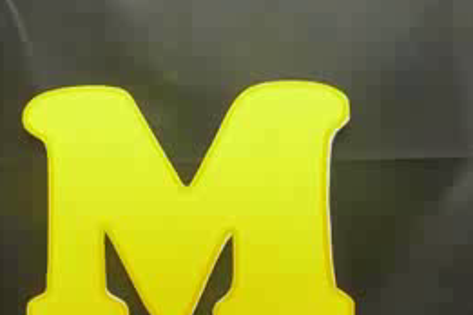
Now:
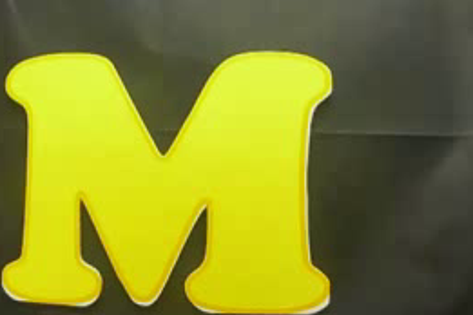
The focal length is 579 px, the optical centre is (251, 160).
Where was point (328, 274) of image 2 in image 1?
[353, 296]
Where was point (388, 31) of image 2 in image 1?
[400, 57]
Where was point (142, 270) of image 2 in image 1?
[169, 300]
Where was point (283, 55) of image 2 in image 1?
[301, 84]
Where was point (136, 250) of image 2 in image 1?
[163, 280]
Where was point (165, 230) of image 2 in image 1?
[191, 260]
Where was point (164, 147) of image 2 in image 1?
[186, 178]
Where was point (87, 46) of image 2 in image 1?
[104, 77]
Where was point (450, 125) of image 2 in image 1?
[462, 147]
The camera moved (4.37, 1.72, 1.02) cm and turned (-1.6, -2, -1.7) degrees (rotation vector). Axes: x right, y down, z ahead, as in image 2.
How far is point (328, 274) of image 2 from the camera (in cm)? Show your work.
Match in image 1: (353, 296)
Lens distortion: too large to triangulate
Estimated depth ≈ 57.6 cm
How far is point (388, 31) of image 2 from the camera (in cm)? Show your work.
Match in image 1: (400, 57)
Lens distortion: too large to triangulate
Estimated depth ≈ 61.1 cm
